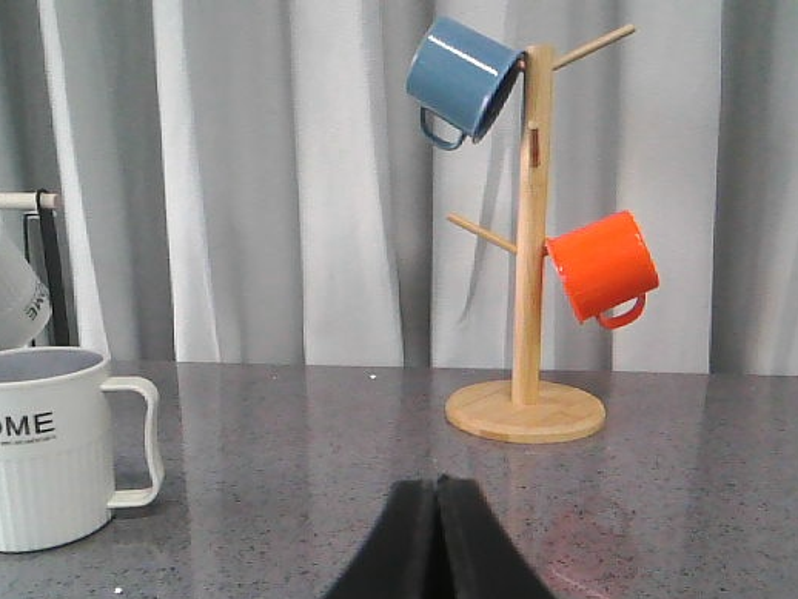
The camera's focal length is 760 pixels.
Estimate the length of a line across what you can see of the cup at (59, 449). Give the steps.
Actual size ≈ 11.9 cm
Endpoints: (44, 348), (74, 539)
Size in pixels = √((74 − 44)² + (539 − 348)²) = 193 px
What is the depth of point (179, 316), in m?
0.794
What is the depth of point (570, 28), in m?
0.714
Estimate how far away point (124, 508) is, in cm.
46.9
